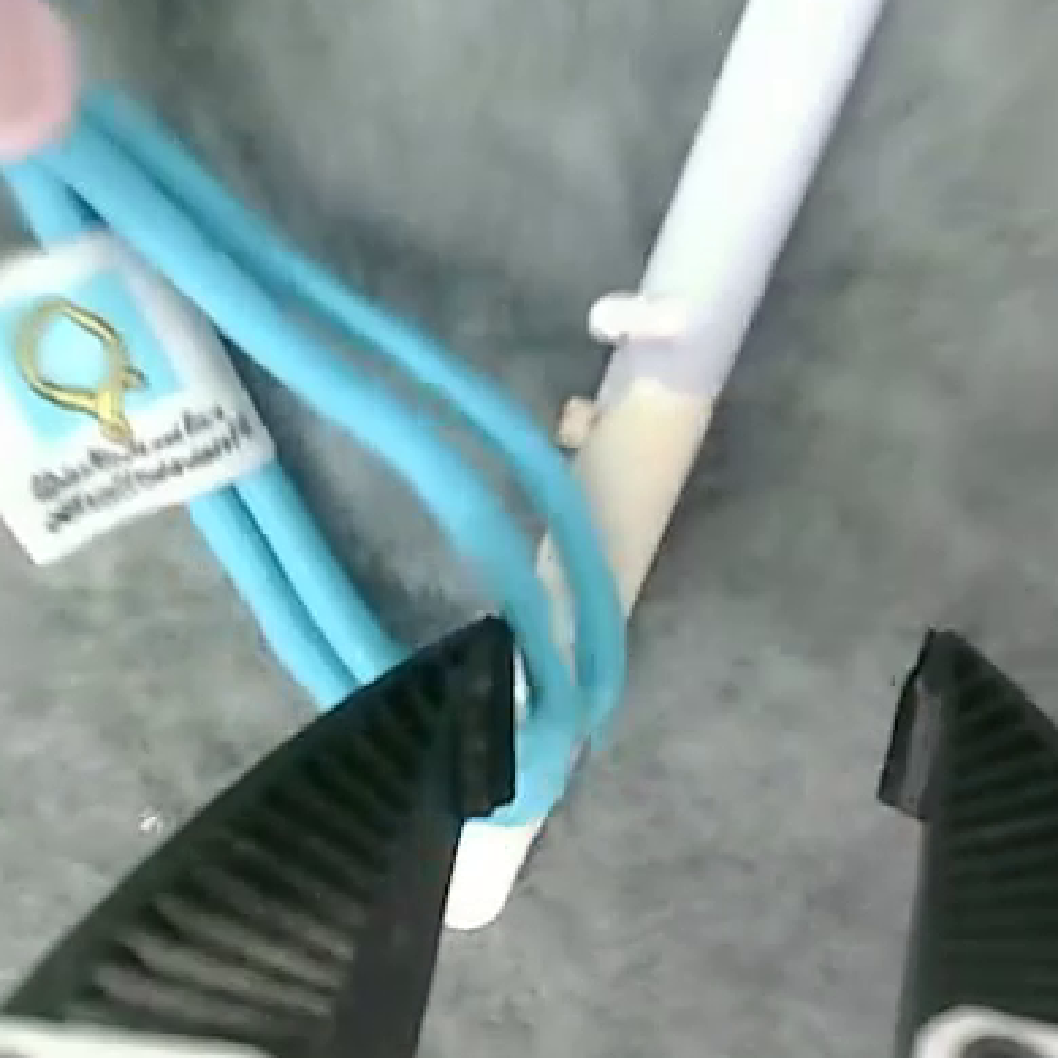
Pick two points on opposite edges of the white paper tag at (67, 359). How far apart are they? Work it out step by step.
True size ≈ 3.0 cm
Edges: (16, 259), (146, 513)
Size in the image = √((146 − 16)² + (513 − 259)²) = 285 px
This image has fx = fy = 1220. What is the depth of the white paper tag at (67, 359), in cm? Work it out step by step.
Depth = focal length × true size ÷ size in the image = 1220 × 3.0 ÷ 285 = 12.8 cm
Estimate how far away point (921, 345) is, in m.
0.14
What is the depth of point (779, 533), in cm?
14.7
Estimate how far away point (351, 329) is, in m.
0.13
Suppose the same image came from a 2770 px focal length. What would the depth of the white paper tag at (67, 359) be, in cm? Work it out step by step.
Depth = focal length × true size ÷ size in the image = 2770 × 3.0 ÷ 285 = 29.2 cm
